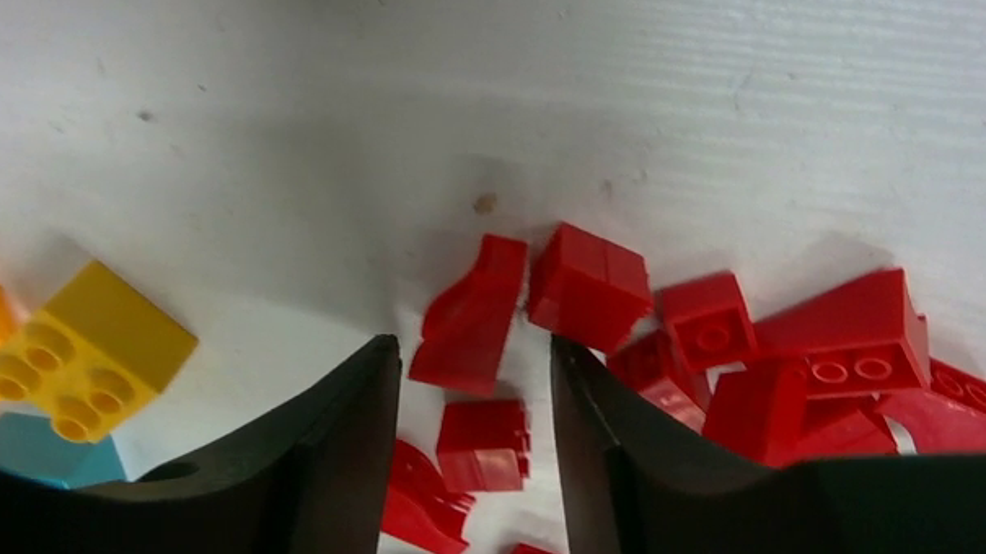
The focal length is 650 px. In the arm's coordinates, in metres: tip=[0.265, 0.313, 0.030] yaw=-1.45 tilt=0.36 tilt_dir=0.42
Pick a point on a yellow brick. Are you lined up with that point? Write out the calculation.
Yellow brick: at (96, 354)
Spot straight below the gripper: (474, 345)
Gap right in the picture ≈ -0.081 m
Gap up in the picture ≈ 0.005 m
Picture right, in the arm's axes = (cos(yaw), sin(yaw)) = (cos(-1.45), sin(-1.45)) = (0.121, -0.993)
Picture up, in the arm's axes = (-sin(yaw), cos(yaw)) = (0.993, 0.121)
Move = gap right · picture right + gap up · picture up = -0.081 · (0.121, -0.993) + 0.005 · (0.993, 0.121) = (-0.005, 0.081) m
Goal = tip + move = (0.265, 0.313) + (-0.005, 0.081) = (0.260, 0.394) m
Distance to move = √((-0.005)² + 0.081²) = 0.081 m
Lined up (within 0.02 m)? 0.081 ≥ 0.02, so no
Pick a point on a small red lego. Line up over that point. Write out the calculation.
Small red lego: at (484, 437)
Spot straight below the gripper: (474, 345)
Gap right in the picture ≈ 0.003 m
Gap up in the picture ≈ -0.022 m
Picture right, in the arm's axes = (cos(yaw), sin(yaw)) = (cos(-1.45), sin(-1.45)) = (0.121, -0.993)
Picture up, in the arm's axes = (-sin(yaw), cos(yaw)) = (0.993, 0.121)
Move = gap right · picture right + gap up · picture up = 0.003 · (0.121, -0.993) + (-0.022) · (0.993, 0.121) = (-0.021, -0.006) m
Goal = tip + move = (0.265, 0.313) + (-0.021, -0.006) = (0.244, 0.307) m
Distance to move = √((-0.021)² + (-0.006)²) = 0.022 m
Lined up before the move (within 0.02 m)? 0.022 ≥ 0.02, so no
